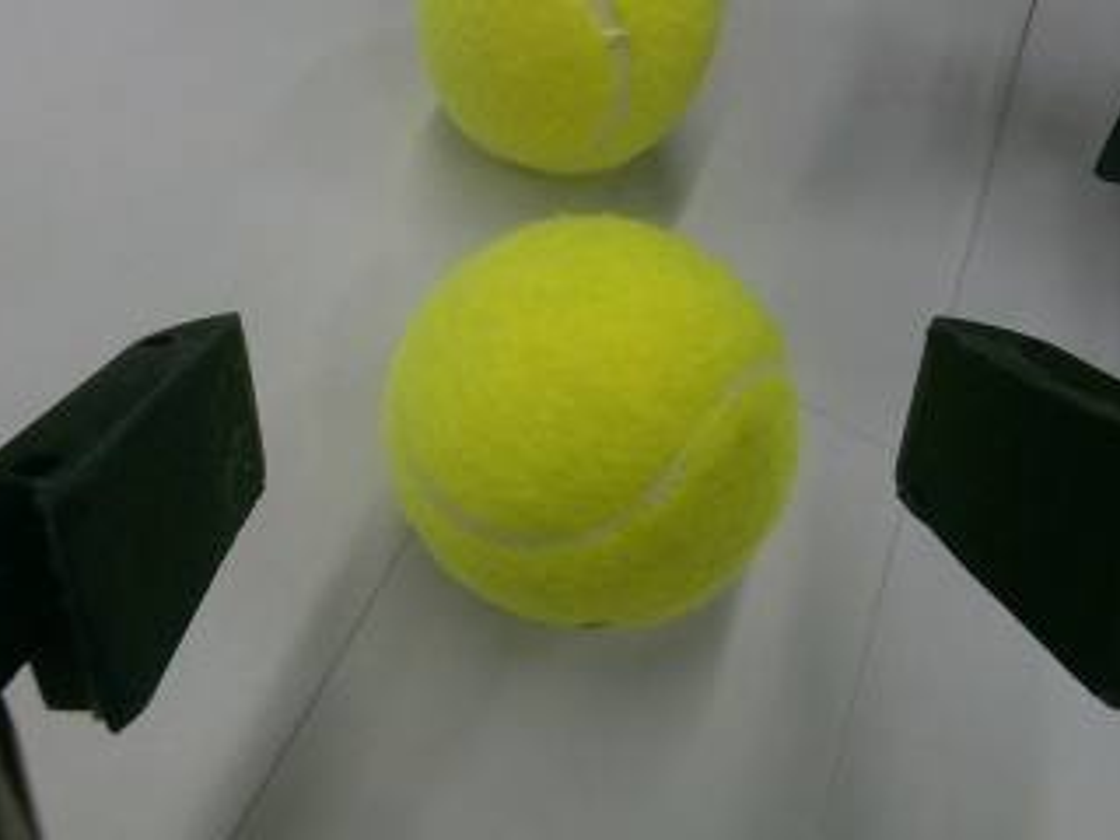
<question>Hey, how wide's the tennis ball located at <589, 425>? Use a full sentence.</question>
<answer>Edge to edge, the tennis ball located at <589, 425> spans 6.1 centimeters.</answer>
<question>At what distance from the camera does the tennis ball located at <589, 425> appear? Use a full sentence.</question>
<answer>The estimated depth of the tennis ball located at <589, 425> from the camera is 9.7 centimeters.</answer>
